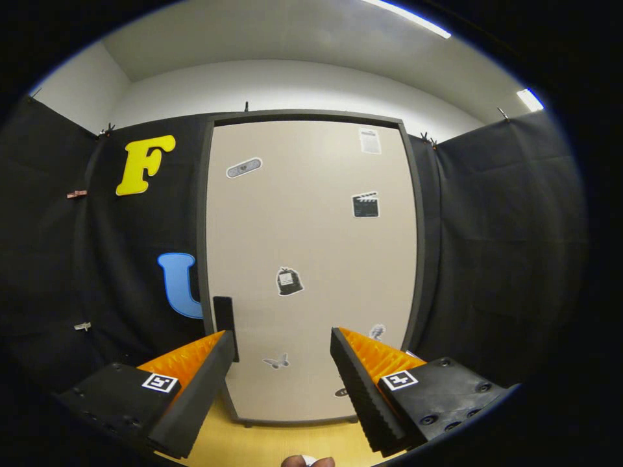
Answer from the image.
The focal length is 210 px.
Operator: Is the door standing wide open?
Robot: No, it's closed.
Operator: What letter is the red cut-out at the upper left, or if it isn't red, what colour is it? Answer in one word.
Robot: Yellow
Operator: For the log: distance between the dark handle at (x=224, y=318) and the cabinet door at (x=310, y=260)? Tell me briefly.
Robot: I get 18.1cm.
Operator: Less than 20cm from the camera: is that where the cabinet door at (x=310, y=260) is?
Robot: No.
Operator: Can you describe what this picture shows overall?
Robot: A wide-angle view shows a closed, light-coloured door in a dark frame, with several stickers on it and black cloth hanging on both sides. Two gripper jaws with orange inner parts and square black-and-white markers reach in from the bottom. Large colourful letters hang on the cloth to the left, and the ceiling lights are on.
